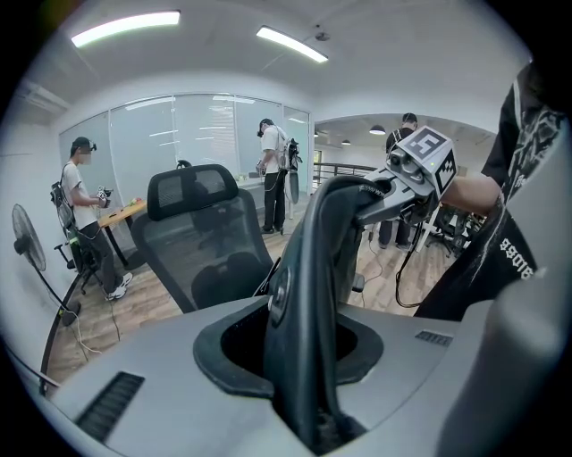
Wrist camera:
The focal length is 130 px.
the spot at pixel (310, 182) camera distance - 386.0 cm.
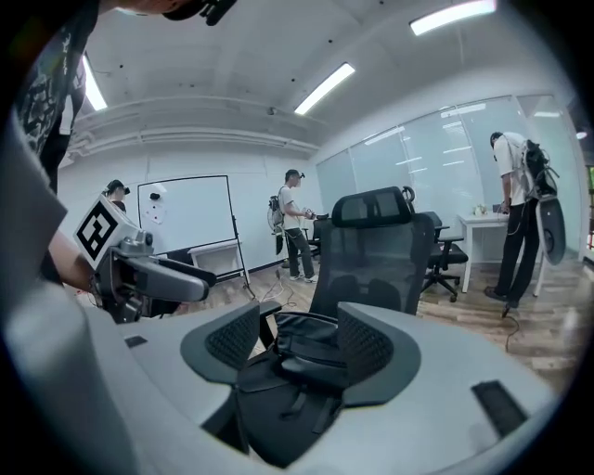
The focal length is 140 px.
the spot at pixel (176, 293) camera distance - 11.5 cm.
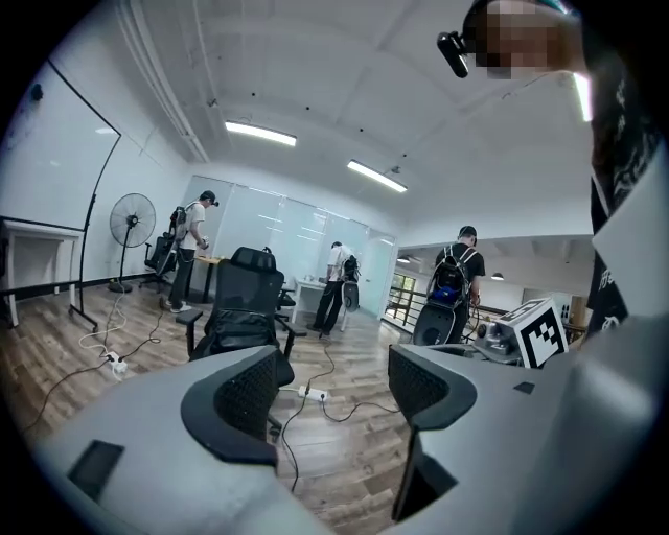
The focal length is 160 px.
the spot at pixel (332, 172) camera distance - 355.0 cm.
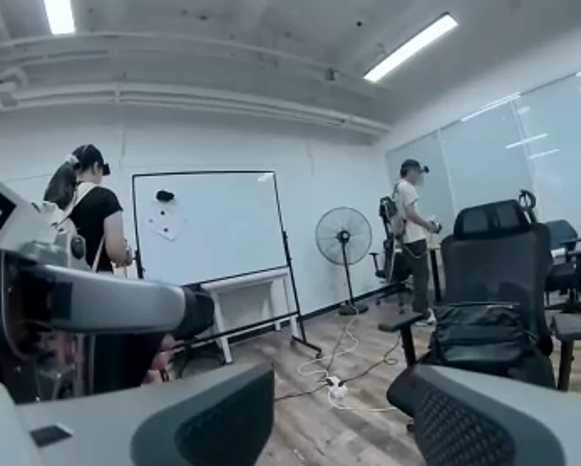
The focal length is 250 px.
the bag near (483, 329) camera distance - 67.0 cm.
